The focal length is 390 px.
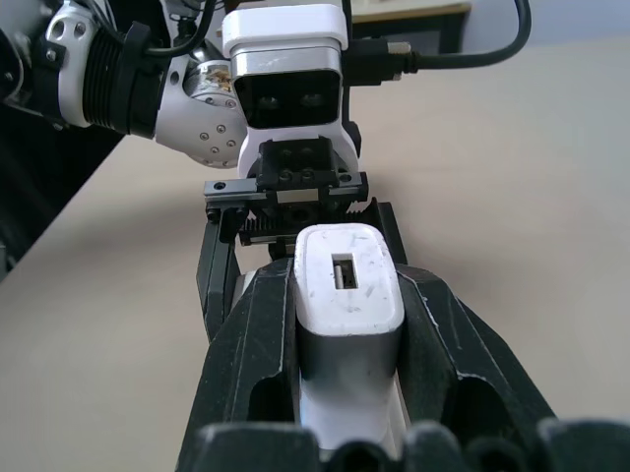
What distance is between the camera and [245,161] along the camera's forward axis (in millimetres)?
186

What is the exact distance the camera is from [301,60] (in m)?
0.137

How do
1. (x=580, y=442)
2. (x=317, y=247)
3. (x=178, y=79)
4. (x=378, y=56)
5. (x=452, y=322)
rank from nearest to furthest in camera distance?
(x=580, y=442), (x=452, y=322), (x=317, y=247), (x=378, y=56), (x=178, y=79)

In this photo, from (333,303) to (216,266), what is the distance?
7.8cm

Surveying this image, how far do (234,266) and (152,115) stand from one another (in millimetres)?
125

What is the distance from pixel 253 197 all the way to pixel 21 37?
163mm

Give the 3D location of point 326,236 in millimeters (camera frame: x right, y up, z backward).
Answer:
(4, 0, -99)

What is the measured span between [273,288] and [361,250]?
26 mm

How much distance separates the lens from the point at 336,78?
0.141 metres

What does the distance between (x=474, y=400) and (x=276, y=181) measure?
117mm

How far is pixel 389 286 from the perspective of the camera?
84 mm

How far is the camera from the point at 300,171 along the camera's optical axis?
0.535 feet

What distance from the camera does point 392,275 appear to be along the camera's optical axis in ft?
0.283

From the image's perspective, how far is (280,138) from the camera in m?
0.174

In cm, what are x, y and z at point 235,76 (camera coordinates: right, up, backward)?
(-2.7, 5.8, -14.0)

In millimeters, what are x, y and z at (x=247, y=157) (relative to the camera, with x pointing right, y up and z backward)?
(-30, 37, -184)

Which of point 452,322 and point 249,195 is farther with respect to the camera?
point 249,195

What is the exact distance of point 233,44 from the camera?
0.458ft

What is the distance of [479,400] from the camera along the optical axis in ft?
0.197

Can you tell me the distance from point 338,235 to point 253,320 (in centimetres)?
3.8

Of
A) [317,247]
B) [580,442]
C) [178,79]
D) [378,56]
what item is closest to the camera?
[580,442]

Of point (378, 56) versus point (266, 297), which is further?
point (378, 56)

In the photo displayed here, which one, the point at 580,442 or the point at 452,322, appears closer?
the point at 580,442
